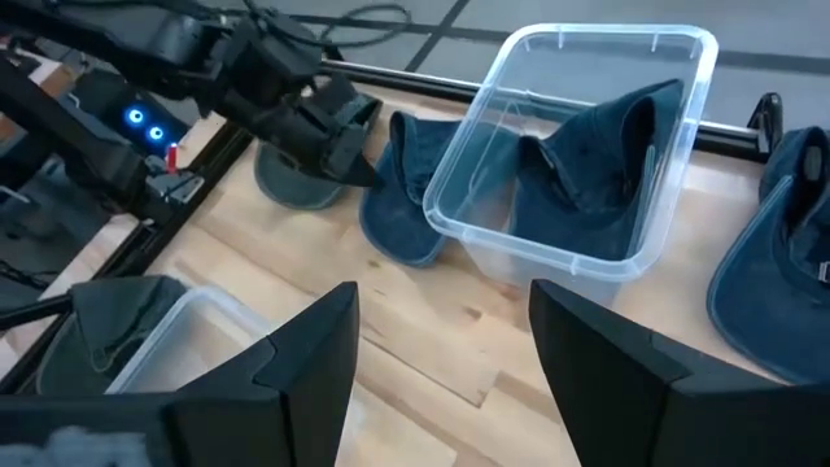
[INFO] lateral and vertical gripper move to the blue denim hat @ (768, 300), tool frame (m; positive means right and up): (0.298, -0.126)
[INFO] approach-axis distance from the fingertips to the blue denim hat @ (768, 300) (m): 0.222
